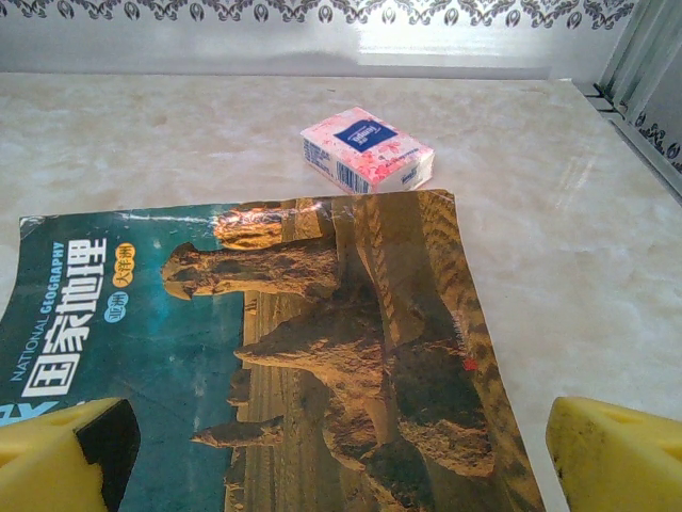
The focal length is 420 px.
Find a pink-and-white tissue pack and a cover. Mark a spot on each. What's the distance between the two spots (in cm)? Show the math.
Pink-and-white tissue pack: at (366, 155), depth ≈ 25.6 cm
Cover: at (304, 338), depth ≈ 18.6 cm
Offset in the image plane ≈ 10.4 cm
Depth offset = 25.6 - 18.6 = 7.0 cm
Distance = √(offset in the image plane² + depth offset²) = √(10.4² + 7.0²) = 12.5 cm
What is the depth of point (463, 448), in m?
0.157
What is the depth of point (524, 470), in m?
0.152
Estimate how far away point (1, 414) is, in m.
0.163
